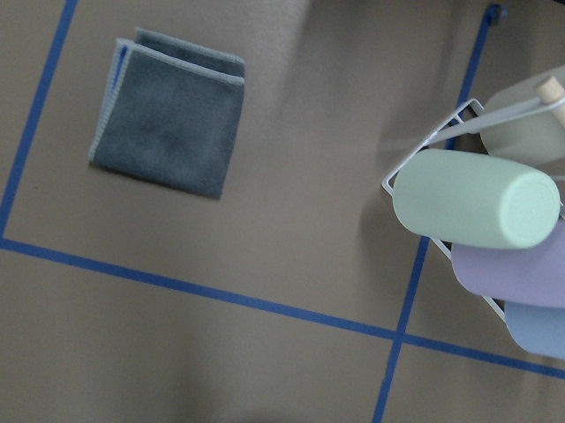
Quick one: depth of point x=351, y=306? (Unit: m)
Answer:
0.413m.
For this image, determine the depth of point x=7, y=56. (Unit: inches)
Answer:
I'd estimate 14.5in.
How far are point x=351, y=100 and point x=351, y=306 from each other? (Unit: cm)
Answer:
Looks like 20.9cm.
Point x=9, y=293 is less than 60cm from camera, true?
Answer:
yes
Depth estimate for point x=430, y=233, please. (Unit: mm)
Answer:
It's about 335mm away.
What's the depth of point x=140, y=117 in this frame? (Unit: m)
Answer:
The camera is 0.372m from point x=140, y=117.
